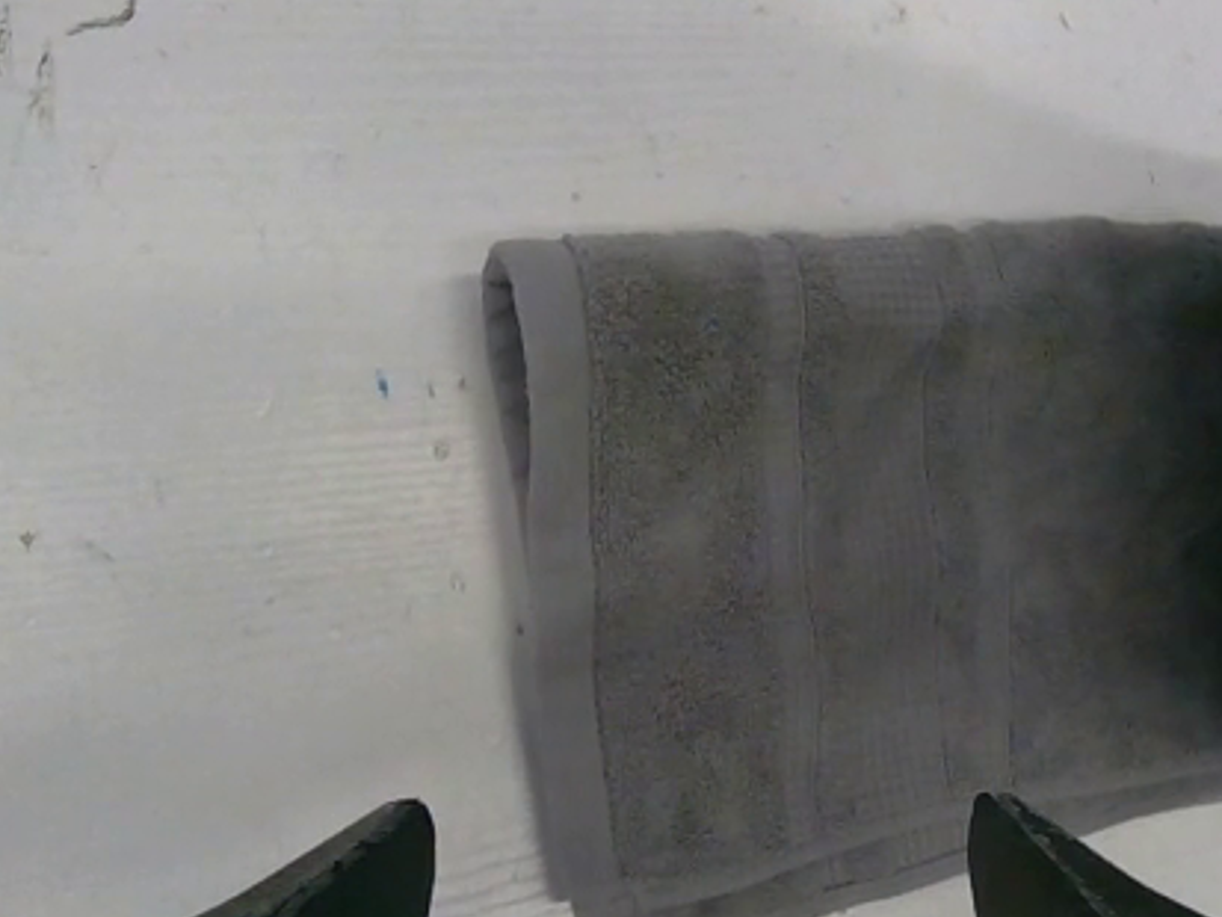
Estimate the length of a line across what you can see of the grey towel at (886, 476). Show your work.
Physical size ≈ 17.3 cm
Opposite edges: (877, 238), (903, 885)
Size in the image = √((903 − 877)² + (885 − 238)²) = 648 px
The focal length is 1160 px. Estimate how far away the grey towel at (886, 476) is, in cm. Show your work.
Distance = focal length × physical size / size in the image = 1160 × 17.3 / 648 = 31.0 cm
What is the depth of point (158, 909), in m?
0.238
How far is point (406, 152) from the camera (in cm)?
26.2
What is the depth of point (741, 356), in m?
0.288
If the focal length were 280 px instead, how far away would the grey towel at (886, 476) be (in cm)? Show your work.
Distance = focal length × physical size / size in the image = 280 × 17.3 / 648 = 7.5 cm
